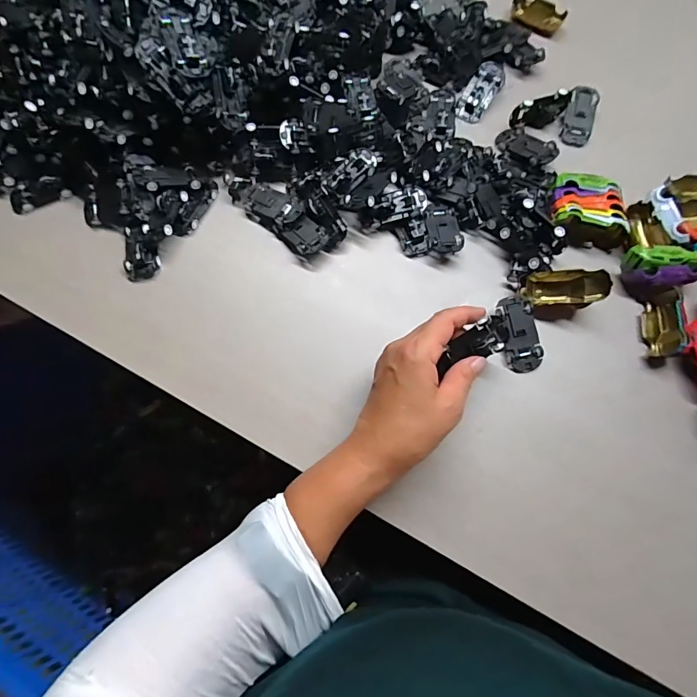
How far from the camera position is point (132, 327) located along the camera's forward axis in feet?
1.259

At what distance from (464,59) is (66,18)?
1.263 feet

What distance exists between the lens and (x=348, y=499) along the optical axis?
286mm

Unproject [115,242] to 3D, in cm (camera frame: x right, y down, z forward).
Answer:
(-22.5, -10.3, 40.7)

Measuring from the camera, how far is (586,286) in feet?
1.226

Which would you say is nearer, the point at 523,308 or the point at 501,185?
the point at 523,308

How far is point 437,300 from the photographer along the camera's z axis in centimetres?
38.9

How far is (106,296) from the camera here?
39.2 cm

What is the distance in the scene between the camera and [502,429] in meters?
0.356

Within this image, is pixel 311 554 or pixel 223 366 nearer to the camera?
pixel 311 554

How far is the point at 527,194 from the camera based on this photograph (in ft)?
1.370

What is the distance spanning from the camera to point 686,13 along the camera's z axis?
0.533 metres

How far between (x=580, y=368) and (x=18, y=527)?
3.557 feet

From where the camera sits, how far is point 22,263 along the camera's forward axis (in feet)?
1.349

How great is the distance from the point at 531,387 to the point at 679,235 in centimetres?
20.3

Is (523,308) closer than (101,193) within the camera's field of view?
Yes

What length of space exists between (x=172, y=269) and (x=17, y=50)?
9.31 inches

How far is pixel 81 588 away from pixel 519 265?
3.293 feet

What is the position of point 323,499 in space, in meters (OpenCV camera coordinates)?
(-0.017, 0.101, 0.283)

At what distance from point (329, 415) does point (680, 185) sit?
16.63 inches

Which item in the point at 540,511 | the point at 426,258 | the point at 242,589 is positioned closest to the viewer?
the point at 242,589

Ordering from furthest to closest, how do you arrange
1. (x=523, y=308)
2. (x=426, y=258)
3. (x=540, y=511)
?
(x=426, y=258) → (x=523, y=308) → (x=540, y=511)

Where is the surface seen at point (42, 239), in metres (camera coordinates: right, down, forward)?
(-0.302, -0.108, 0.417)
